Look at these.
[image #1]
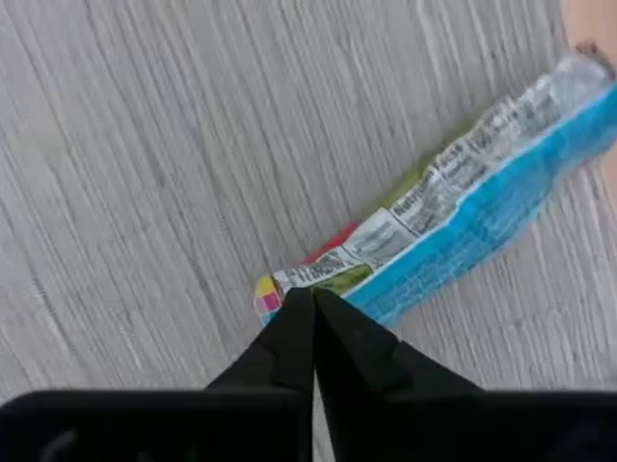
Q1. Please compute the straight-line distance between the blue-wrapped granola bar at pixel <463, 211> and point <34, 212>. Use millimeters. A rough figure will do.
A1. 133

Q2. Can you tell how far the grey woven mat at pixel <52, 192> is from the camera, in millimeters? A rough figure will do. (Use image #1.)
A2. 123

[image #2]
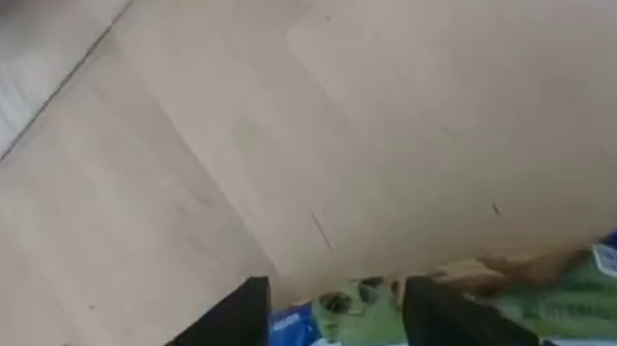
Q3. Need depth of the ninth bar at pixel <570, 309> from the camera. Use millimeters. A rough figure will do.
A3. 113

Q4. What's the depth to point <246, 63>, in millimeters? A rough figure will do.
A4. 157

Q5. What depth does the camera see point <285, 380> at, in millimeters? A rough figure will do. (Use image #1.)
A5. 60

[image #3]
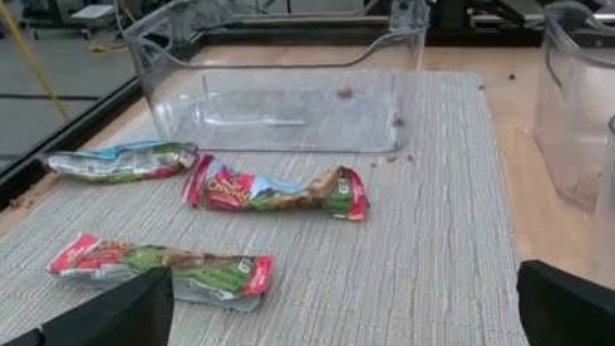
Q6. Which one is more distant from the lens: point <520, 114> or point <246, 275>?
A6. point <520, 114>

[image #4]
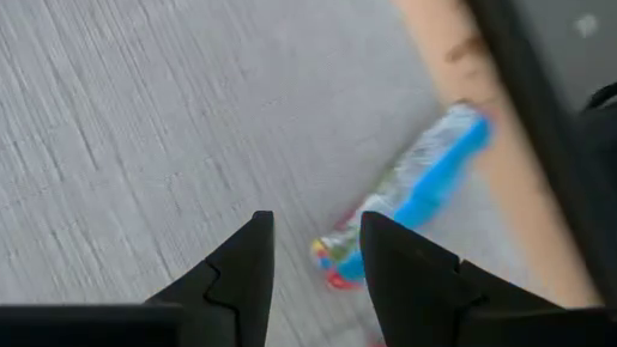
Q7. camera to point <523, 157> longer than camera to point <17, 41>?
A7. Yes

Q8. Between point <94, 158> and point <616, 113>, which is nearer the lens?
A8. point <94, 158>

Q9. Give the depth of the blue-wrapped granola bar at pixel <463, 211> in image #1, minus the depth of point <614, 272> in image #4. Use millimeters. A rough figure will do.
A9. -110

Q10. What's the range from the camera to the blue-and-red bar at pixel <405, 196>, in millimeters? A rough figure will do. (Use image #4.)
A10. 211

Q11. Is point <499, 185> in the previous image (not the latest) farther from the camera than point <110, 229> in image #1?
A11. Yes

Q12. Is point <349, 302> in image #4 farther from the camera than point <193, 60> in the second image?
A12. Yes

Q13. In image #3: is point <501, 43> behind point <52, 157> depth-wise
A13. Yes

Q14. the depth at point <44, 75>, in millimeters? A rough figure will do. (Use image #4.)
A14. 205

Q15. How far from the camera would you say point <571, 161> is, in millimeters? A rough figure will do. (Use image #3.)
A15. 352

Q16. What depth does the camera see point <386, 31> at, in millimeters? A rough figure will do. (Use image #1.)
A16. 132

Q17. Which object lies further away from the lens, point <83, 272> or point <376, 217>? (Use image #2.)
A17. point <83, 272>

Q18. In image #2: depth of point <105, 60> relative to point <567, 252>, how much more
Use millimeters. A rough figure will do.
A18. 47

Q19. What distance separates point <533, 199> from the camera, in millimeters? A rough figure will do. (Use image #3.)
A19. 361

